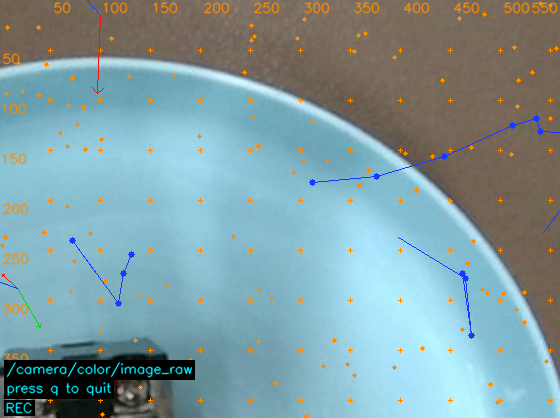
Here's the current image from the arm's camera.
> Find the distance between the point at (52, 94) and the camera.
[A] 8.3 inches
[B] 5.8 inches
[B] 5.8 inches
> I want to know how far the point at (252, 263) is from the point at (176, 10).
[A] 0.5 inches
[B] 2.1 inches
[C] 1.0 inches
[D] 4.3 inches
[B] 2.1 inches
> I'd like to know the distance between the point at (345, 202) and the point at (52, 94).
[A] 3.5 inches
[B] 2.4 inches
[B] 2.4 inches
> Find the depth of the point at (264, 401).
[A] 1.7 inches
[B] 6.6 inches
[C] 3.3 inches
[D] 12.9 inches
[B] 6.6 inches
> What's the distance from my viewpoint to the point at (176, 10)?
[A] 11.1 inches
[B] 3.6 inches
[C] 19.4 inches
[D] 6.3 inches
[D] 6.3 inches
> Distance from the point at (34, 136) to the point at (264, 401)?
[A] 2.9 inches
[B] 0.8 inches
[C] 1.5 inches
[A] 2.9 inches
